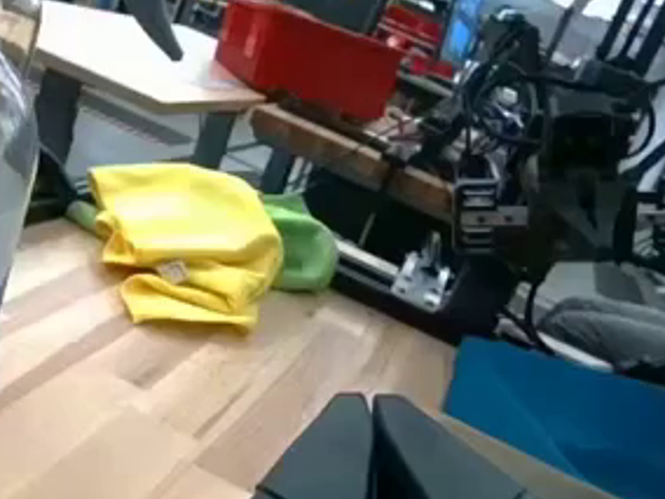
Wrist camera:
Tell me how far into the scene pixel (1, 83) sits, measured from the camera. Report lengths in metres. 0.169 metres.
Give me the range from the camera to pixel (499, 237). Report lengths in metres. 0.719 metres.
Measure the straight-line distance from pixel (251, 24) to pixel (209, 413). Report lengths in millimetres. 1838 millimetres.
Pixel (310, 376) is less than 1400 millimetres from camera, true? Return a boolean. True
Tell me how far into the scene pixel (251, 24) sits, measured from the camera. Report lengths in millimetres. 2148 millimetres.
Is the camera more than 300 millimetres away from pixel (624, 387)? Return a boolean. True
